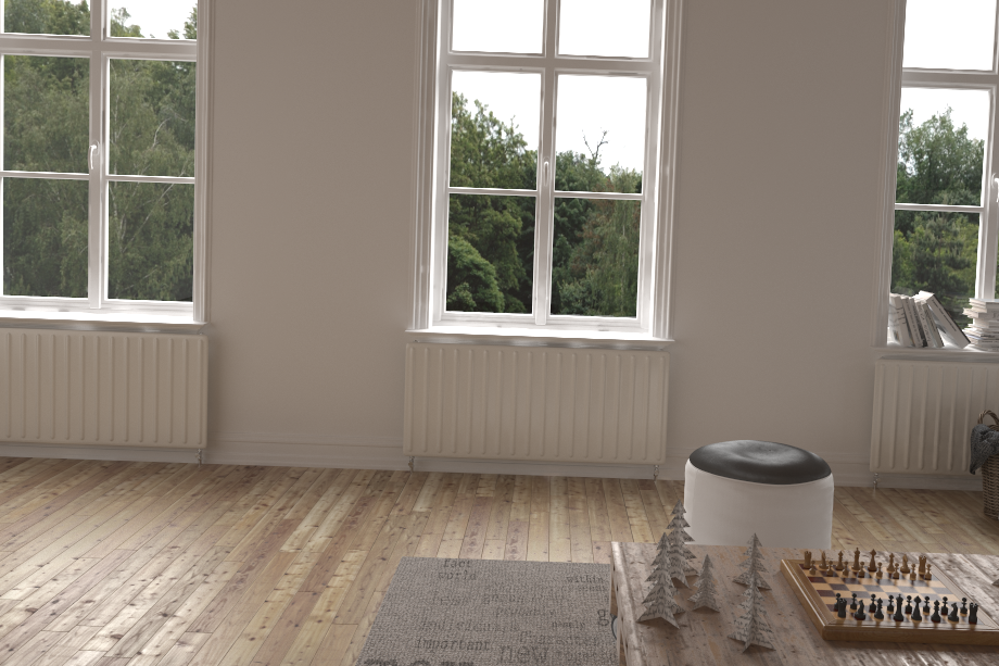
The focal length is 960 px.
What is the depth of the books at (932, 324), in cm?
457.3
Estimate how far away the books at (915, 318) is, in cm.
457.4
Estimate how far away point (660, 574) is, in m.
2.249
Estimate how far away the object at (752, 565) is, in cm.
251.9
